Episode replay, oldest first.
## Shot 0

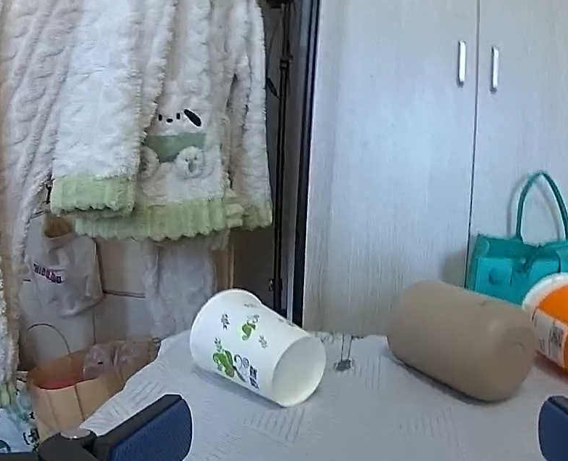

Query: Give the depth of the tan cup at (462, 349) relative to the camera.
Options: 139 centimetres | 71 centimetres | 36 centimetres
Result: 36 centimetres
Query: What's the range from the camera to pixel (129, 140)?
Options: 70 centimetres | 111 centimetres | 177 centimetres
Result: 70 centimetres
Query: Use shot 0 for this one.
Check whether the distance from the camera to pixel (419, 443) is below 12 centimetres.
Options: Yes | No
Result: No
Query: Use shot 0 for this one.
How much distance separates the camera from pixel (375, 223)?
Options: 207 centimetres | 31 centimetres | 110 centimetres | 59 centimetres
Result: 110 centimetres
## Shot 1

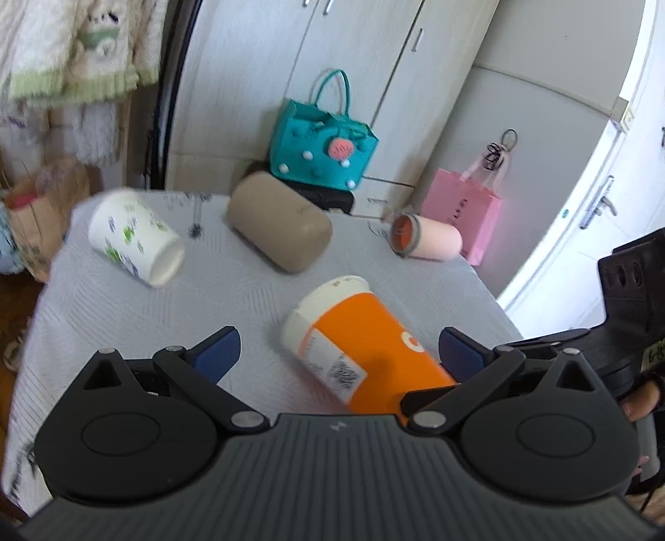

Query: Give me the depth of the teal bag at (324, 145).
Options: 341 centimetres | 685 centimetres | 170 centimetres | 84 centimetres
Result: 84 centimetres
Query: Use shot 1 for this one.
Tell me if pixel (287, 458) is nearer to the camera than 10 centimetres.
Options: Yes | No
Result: Yes
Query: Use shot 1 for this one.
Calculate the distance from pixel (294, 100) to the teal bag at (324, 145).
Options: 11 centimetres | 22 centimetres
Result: 22 centimetres
